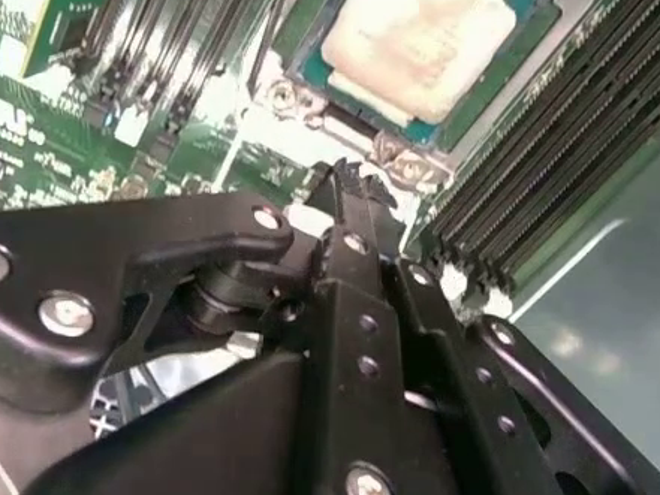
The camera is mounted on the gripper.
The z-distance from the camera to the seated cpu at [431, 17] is 16 cm.
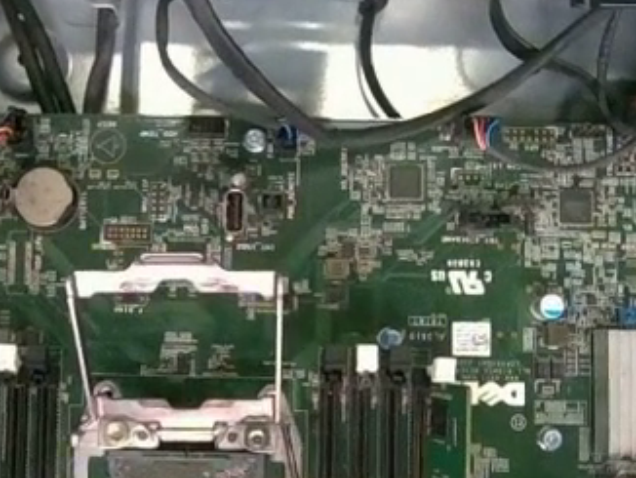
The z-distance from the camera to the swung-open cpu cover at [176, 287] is 25 cm.
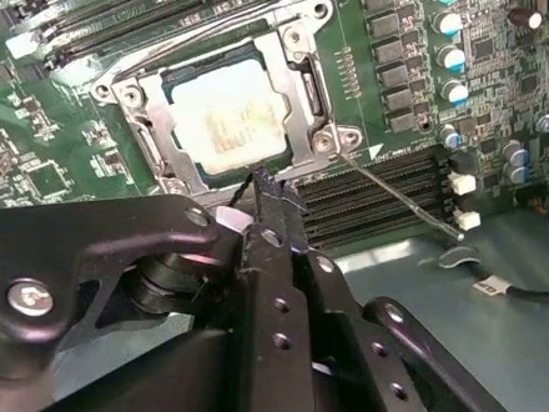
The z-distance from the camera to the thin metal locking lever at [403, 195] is 24 cm.
